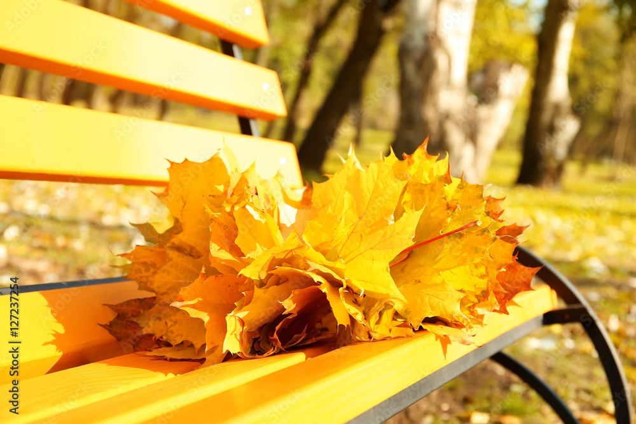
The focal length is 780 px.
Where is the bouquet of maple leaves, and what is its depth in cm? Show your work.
Location: (318, 260)
Edge pixels: (127, 276), (515, 241)
Size in the image = sqrt((515 - 127)^2 + (276 - 241)^2) = 390 px
Real size: about 37.0 cm
Depth = focal length * real size / size in the image = 780 * 37.0 / 390 = 74.0 cm
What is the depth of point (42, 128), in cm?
89.4
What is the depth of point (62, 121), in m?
0.92
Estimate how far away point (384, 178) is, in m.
0.74
